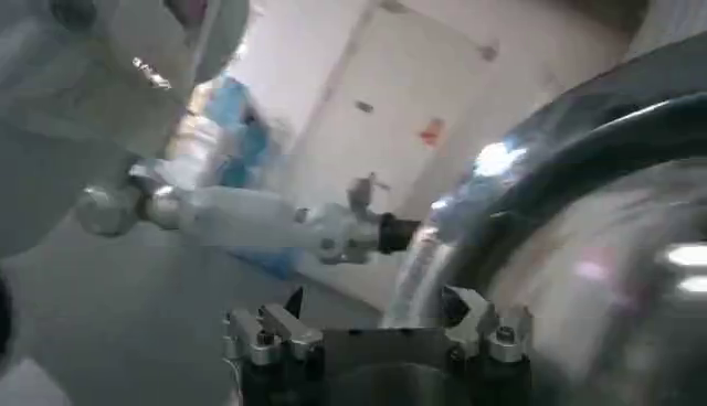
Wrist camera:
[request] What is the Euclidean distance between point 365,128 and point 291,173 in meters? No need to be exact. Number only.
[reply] 0.9
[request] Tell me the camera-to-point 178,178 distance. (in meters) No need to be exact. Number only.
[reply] 3.2
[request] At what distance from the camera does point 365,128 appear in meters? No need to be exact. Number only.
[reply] 3.6
